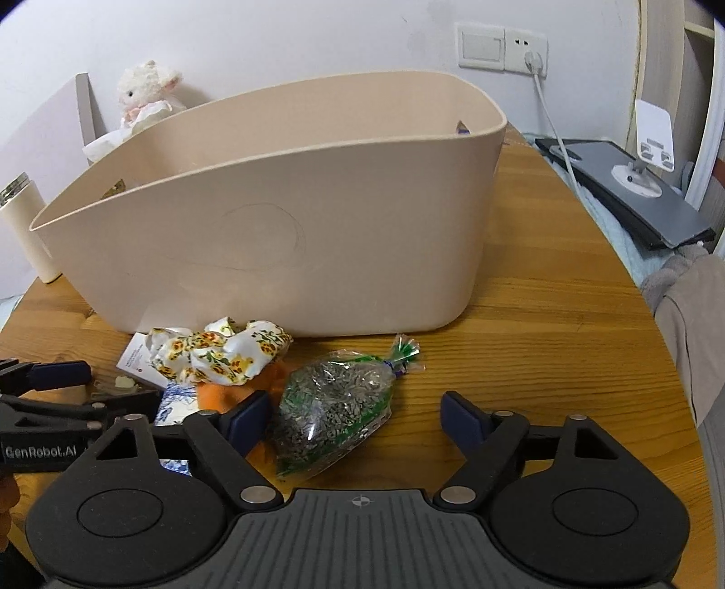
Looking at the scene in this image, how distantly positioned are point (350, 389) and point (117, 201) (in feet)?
0.441

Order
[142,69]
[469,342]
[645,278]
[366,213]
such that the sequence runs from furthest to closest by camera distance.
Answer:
[142,69] → [645,278] → [469,342] → [366,213]

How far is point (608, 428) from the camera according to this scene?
136mm

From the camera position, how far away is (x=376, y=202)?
118 millimetres

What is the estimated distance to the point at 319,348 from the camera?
0.196 meters

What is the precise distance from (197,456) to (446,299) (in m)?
0.133

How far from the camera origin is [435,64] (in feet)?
1.519

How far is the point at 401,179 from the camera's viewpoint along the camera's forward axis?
11.0 centimetres

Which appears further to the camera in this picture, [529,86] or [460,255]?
[529,86]

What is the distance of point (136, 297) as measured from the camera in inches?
6.78

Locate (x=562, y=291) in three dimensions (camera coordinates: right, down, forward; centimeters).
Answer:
(14.1, -1.8, 20.2)

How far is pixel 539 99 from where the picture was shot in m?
0.475

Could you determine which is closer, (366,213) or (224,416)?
(224,416)

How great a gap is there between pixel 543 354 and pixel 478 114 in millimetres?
142

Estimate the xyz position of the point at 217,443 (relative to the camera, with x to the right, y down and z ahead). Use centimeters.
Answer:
(-3.4, 3.1, 7.4)

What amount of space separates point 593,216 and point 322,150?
44.1cm

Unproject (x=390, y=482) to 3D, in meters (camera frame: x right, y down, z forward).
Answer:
(0.015, 0.075, 0.141)

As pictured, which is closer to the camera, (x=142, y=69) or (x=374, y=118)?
(x=374, y=118)

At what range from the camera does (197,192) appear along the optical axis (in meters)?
0.113

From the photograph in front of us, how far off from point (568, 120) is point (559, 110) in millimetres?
30

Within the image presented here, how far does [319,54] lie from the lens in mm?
464

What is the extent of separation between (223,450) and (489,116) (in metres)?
0.173

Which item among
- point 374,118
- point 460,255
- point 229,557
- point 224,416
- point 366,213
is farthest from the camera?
point 374,118
